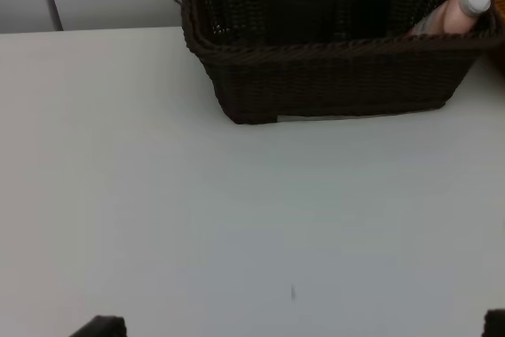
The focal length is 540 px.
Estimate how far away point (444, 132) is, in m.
0.55
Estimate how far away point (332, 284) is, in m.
0.42
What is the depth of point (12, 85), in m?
0.56
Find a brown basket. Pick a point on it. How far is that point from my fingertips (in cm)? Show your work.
Where the fingertips would meet: at (303, 330), depth ~ 12.4 cm
Brown basket: at (337, 76), depth ~ 49.1 cm
Forward = object depth - fingertip depth = 49.1 - 12.4 = 36.7 cm
Right of the fingertips ~ 4.1 cm
Down from the fingertips ~ -14.2 cm
Distance = sqrt(forward**2 + right**2 + down**2) = sqrt(36.7**2 + 4.1**2 + (-14.2)**2) = 39.6 cm
